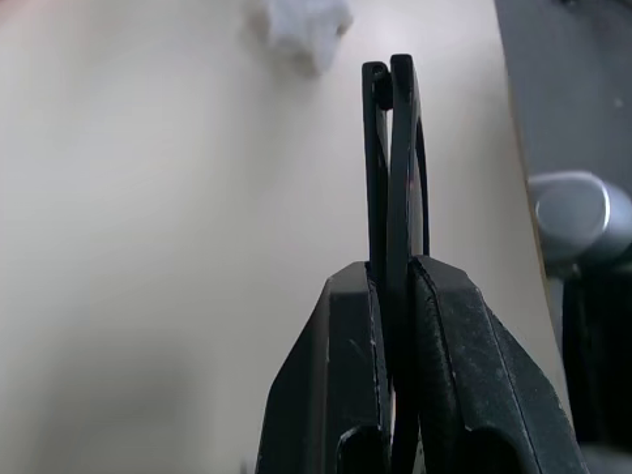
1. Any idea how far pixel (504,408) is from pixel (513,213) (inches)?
about 9.0 inches
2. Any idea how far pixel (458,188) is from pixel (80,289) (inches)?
about 7.3 inches
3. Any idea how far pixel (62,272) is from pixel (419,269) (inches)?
about 6.4 inches
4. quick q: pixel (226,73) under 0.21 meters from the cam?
no
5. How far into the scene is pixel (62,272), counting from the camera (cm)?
about 20.1 centimeters
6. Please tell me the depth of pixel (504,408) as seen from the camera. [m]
about 0.059 meters
